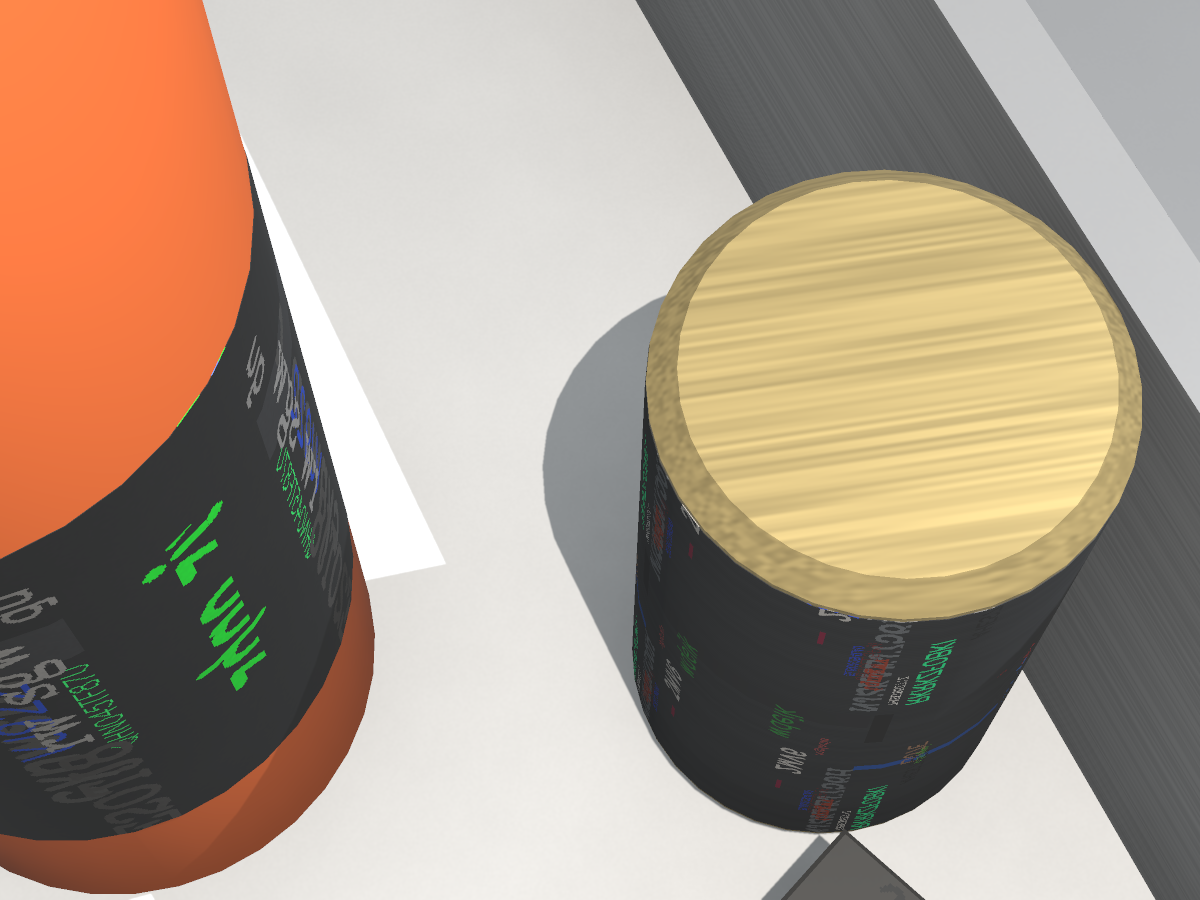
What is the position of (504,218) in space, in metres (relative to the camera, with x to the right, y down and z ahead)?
(-0.019, -0.046, 0.436)

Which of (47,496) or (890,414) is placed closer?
(47,496)

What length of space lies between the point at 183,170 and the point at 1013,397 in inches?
4.64

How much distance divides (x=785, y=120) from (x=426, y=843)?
145 millimetres

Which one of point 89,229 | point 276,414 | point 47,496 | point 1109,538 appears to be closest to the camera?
point 89,229

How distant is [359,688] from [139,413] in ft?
0.507

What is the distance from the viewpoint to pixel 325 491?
0.327 m

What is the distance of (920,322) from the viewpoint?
0.952 feet

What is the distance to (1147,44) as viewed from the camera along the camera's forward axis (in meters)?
0.449

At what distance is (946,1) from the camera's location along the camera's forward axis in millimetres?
313

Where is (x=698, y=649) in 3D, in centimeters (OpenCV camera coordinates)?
(1.5, 2.9, 32.3)

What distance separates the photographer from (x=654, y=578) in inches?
12.82

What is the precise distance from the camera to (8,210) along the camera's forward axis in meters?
0.192

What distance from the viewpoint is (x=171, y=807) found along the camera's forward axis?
34.1 centimetres

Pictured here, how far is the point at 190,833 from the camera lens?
1.172ft

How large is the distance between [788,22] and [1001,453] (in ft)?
0.391

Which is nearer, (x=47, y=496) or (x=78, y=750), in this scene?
(x=47, y=496)
